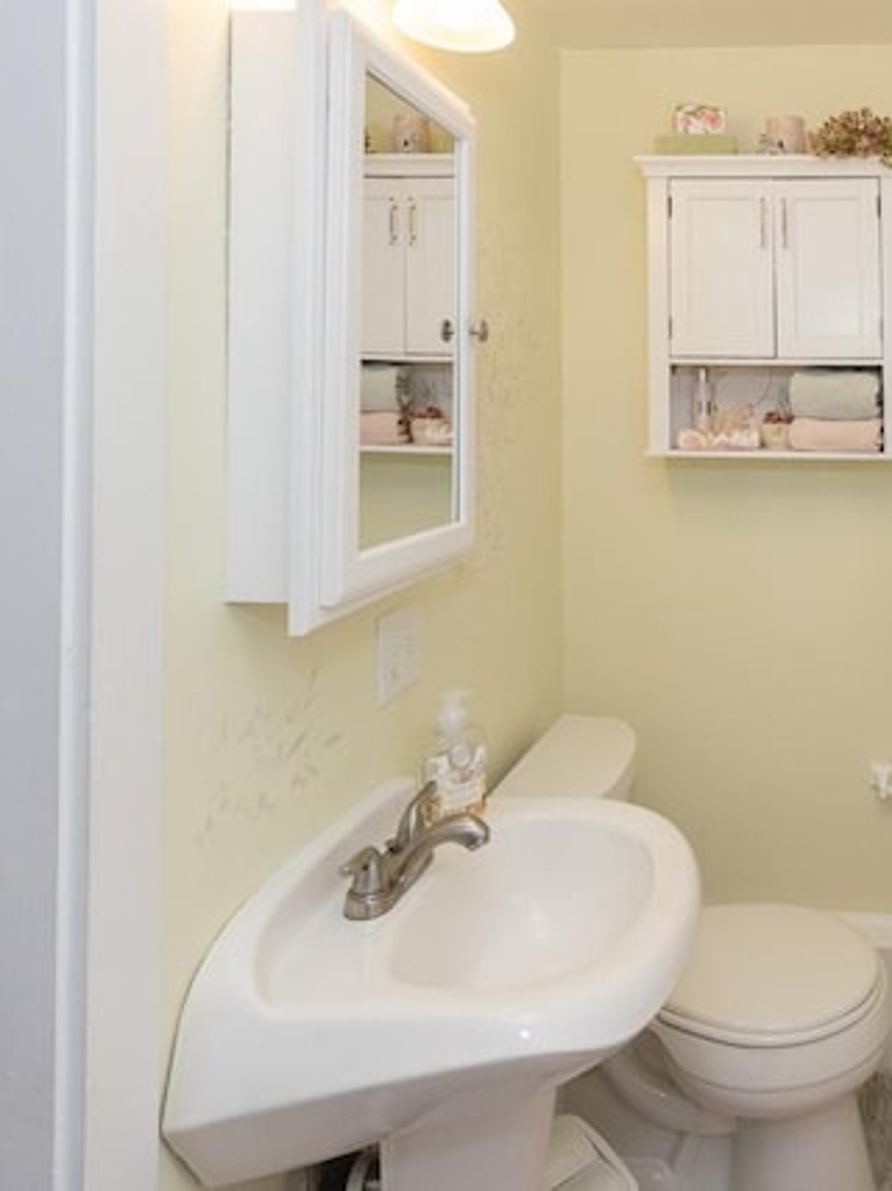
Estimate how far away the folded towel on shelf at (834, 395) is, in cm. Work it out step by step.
Endpoints: (787, 395), (881, 395)
Actual size: about 19.8 cm
Size in the image = 881 - 787 = 94 px
Focal length: about 1060 px
Distance from the camera = focal length * actual size / size in the image = 1060 * 19.8 / 94 = 223.3 cm
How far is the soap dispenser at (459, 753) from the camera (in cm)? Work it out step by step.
Endpoints: (452, 690), (455, 815)
Actual size: about 15.6 cm
Size in the image = sqrt((455 - 452)^2 + (815 - 690)^2) = 125 px
Distance from the camera = focal length * actual size / size in the image = 1060 * 15.6 / 125 = 132.3 cm
